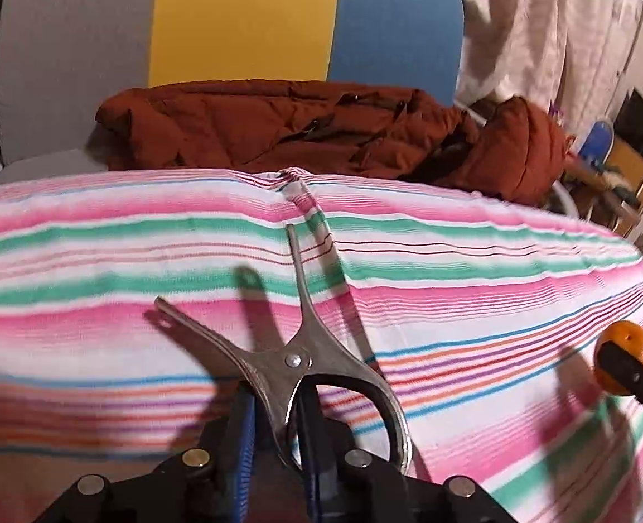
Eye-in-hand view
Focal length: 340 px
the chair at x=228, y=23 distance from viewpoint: 552 millimetres.
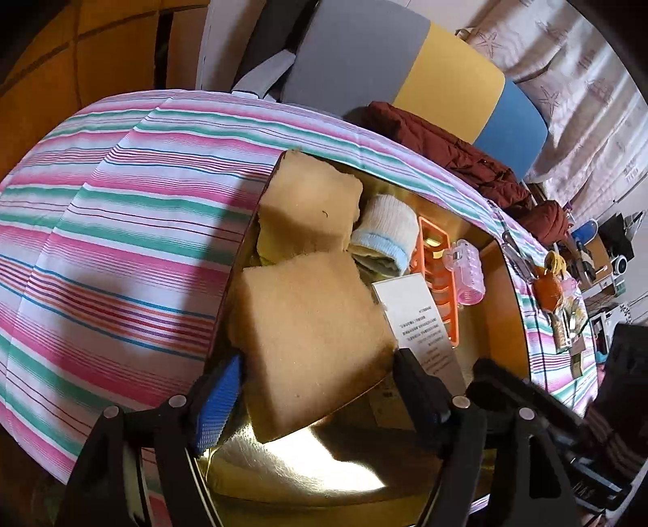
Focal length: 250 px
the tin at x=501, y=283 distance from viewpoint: 232 millimetres.
